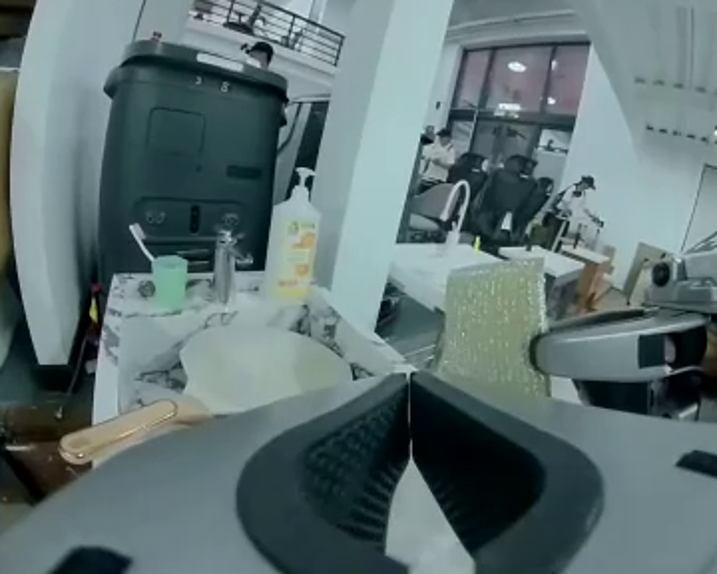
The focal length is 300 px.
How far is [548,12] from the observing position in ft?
10.499

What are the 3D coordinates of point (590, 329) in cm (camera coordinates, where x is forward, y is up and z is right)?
(14.8, -3.0, 13.4)

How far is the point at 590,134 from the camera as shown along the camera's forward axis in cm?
406.6

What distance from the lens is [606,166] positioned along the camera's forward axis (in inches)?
158.32

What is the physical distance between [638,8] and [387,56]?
257.2 centimetres

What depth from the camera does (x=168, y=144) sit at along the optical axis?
0.746m

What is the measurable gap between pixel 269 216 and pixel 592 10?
2755mm

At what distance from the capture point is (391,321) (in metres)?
1.740

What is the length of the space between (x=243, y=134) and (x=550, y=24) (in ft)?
20.747

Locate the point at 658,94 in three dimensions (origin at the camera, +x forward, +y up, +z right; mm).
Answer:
(2095, 2191, 3604)

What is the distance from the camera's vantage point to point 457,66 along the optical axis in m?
5.511

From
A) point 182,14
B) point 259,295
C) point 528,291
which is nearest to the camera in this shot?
point 528,291

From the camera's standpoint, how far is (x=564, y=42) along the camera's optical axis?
12.527 ft

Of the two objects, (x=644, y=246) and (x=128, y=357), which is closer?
(x=128, y=357)

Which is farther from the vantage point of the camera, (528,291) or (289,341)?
(289,341)

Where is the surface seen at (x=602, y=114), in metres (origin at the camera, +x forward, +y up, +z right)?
(3.798, 2.987, 4.386)

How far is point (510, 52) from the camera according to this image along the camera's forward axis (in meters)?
4.700

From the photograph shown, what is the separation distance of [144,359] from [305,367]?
1.108 feet

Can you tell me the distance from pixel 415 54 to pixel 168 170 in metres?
0.792

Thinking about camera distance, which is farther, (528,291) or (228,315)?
(228,315)

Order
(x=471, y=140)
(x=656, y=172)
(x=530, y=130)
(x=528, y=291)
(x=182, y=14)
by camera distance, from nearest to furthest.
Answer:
(x=528, y=291) < (x=182, y=14) < (x=656, y=172) < (x=530, y=130) < (x=471, y=140)

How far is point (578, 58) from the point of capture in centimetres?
378.6

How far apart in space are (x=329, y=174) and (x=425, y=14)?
55.6 cm
